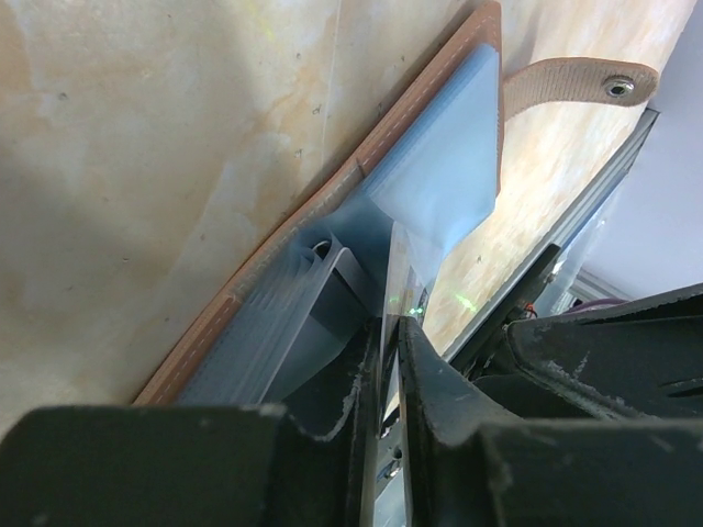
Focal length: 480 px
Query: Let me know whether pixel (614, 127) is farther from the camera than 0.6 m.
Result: no
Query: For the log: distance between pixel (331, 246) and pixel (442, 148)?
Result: 0.043 m
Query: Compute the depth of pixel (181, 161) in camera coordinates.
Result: 0.084 m
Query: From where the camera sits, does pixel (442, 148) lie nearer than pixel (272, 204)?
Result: no
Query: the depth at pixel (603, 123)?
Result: 0.318 m
